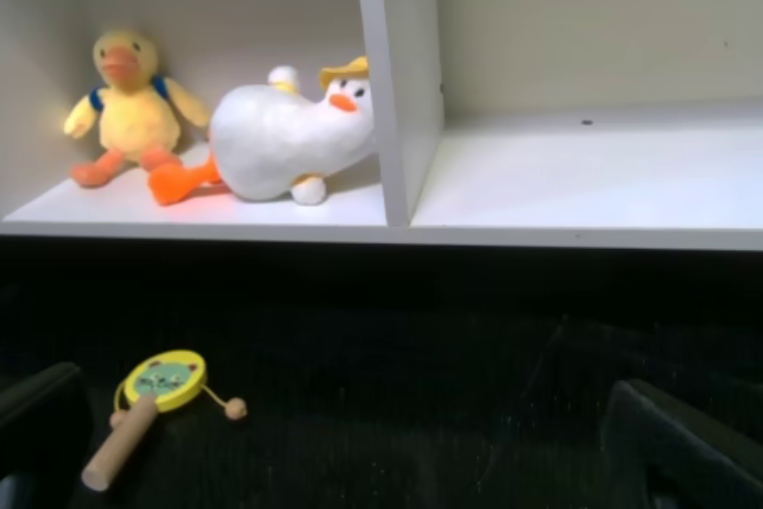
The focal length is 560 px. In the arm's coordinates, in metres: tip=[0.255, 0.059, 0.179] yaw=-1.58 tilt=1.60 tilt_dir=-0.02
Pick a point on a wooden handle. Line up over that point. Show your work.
Wooden handle: at (104, 469)
Going straight down, the gripper lands: below the picture
Offset right in the picture ≈ -0.158 m
Offset up in the picture ≈ 0.120 m
Picture right, in the arm's axes = (cos(yaw), sin(yaw)) = (cos(-1.58), sin(-1.58)) = (-0.009, -1.000)
Picture up, in the arm's axes = (-sin(yaw), cos(yaw)) = (1.000, -0.009)
Move = offset right × picture right + offset up × picture up = -0.158 × (-0.009, -1.000) + 0.120 × (1.000, -0.009) = (0.121, 0.157) m
Goal = tip + move = (0.255, 0.059) + (0.121, 0.157) = (0.376, 0.216) m
Distance to move = √(0.121² + 0.157²) = 0.198 m
Lined up before moving (within 0.02 m)? 0.198 ≥ 0.02, so no
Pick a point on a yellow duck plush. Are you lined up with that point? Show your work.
Yellow duck plush: at (141, 127)
Going straight down, the gripper lands: below the picture
Offset right in the picture ≈ -0.191 m
Offset up in the picture ≈ 0.362 m
Picture right, in the arm's axes = (cos(yaw), sin(yaw)) = (cos(-1.58), sin(-1.58)) = (-0.009, -1.000)
Picture up, in the arm's axes = (-sin(yaw), cos(yaw)) = (1.000, -0.009)
Move = offset right × picture right + offset up × picture up = -0.191 × (-0.009, -1.000) + 0.362 × (1.000, -0.009) = (0.364, 0.188) m
Goal = tip + move = (0.255, 0.059) + (0.364, 0.188) = (0.619, 0.247) m
Distance to move = √(0.364² + 0.188²) = 0.410 m
Lined up (within 0.02 m)? 0.410 ≥ 0.02, so no
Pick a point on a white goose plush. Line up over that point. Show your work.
White goose plush: at (286, 139)
Going straight down, the gripper lands: below the picture
Offset right in the picture ≈ -0.053 m
Offset up in the picture ≈ 0.255 m
Picture right, in the arm's axes = (cos(yaw), sin(yaw)) = (cos(-1.58), sin(-1.58)) = (-0.009, -1.000)
Picture up, in the arm's axes = (-sin(yaw), cos(yaw)) = (1.000, -0.009)
Move = offset right × picture right + offset up × picture up = -0.053 × (-0.009, -1.000) + 0.255 × (1.000, -0.009) = (0.255, 0.051) m
Goal = tip + move = (0.255, 0.059) + (0.255, 0.051) = (0.510, 0.110) m
Distance to move = √(0.255² + 0.051²) = 0.260 m
Lined up before moving (within 0.02 m)? 0.260 ≥ 0.02, so no
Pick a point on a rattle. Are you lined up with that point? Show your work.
Rattle: at (163, 384)
Going straight down, the gripper lands: below the picture
Offset right in the picture ≈ -0.148 m
Offset up in the picture ≈ 0.182 m
Picture right, in the arm's axes = (cos(yaw), sin(yaw)) = (cos(-1.58), sin(-1.58)) = (-0.009, -1.000)
Picture up, in the arm's axes = (-sin(yaw), cos(yaw)) = (1.000, -0.009)
Move = offset right × picture right + offset up × picture up = -0.148 × (-0.009, -1.000) + 0.182 × (1.000, -0.009) = (0.183, 0.146) m
Goal = tip + move = (0.255, 0.059) + (0.183, 0.146) = (0.438, 0.205) m
Distance to move = √(0.183² + 0.146²) = 0.234 m
Lined up (within 0.02 m)? 0.234 ≥ 0.02, so no
